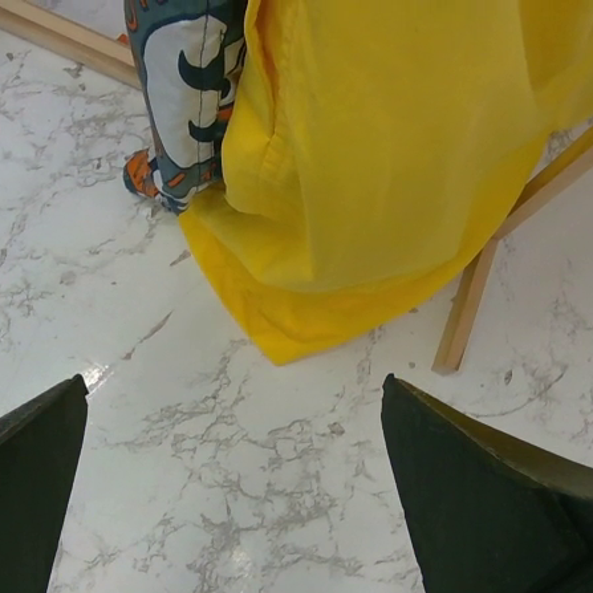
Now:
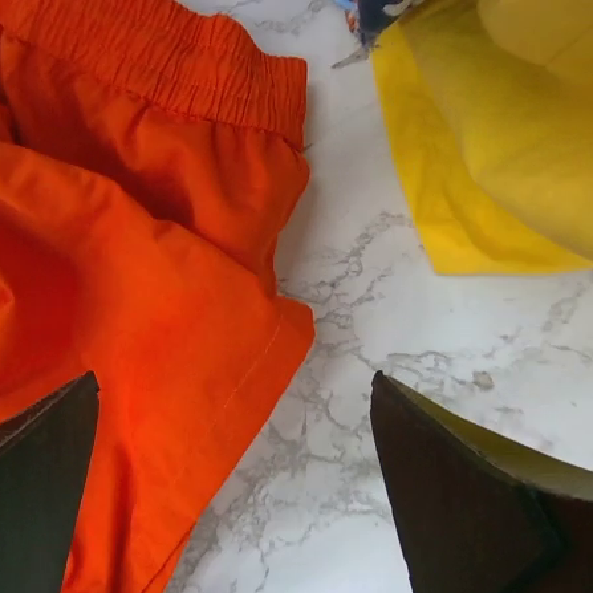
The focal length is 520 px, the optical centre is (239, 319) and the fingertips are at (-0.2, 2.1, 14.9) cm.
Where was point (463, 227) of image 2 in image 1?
[279, 330]
